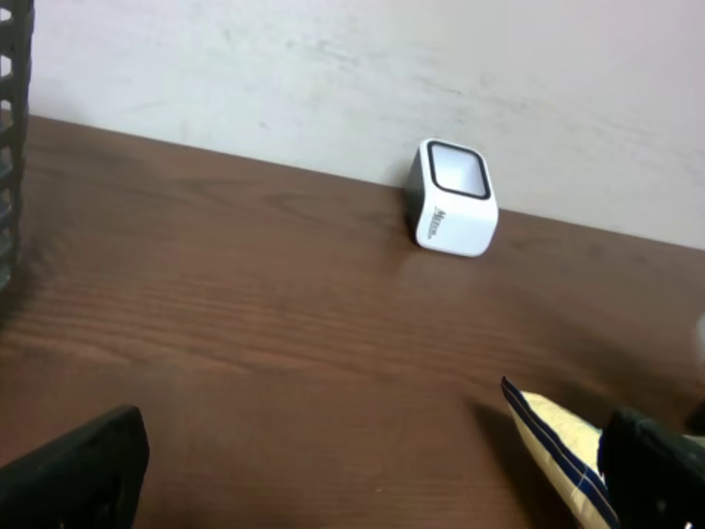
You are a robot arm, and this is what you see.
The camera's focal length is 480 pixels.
Which is closer: point (599, 279), point (454, 443)?
=> point (454, 443)
dist point (599, 279) to point (304, 163)? I need it in centimetres.
=> 39.4 cm
Tell me the distance from the camera to point (439, 112). I need it in centimetres.
=> 58.6 cm
